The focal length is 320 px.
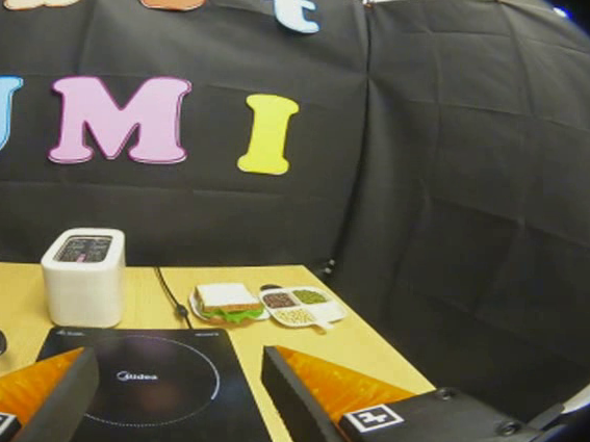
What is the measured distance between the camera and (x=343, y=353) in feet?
1.57

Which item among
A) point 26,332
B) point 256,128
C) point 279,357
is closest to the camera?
point 279,357

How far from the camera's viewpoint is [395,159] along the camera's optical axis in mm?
951

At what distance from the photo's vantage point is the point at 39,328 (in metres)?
0.37

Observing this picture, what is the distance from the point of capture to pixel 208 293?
53.6 centimetres

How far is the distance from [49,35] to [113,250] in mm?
723

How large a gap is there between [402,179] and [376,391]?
0.93 metres

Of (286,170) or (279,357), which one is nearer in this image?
(279,357)

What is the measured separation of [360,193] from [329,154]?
7.33 inches

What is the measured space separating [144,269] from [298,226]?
0.49 meters

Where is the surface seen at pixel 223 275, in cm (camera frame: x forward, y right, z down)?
(74.0, -17.2, 14.8)

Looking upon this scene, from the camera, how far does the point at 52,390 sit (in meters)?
0.07

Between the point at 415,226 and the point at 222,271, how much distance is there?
603mm

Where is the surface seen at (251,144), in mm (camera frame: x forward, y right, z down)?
(841, -109, -239)

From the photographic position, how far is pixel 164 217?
78.9 centimetres

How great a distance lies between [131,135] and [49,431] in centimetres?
79.2

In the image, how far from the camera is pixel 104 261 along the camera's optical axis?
40.4 centimetres

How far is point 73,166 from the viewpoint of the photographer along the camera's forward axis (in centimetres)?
64.2

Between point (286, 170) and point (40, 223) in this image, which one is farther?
point (286, 170)

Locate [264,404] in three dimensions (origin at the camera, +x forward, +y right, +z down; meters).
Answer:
(0.332, -0.016, 0.256)

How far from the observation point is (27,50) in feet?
1.57

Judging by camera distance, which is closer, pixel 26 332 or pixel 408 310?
pixel 26 332

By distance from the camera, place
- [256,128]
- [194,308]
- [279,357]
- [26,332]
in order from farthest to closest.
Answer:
1. [256,128]
2. [194,308]
3. [26,332]
4. [279,357]
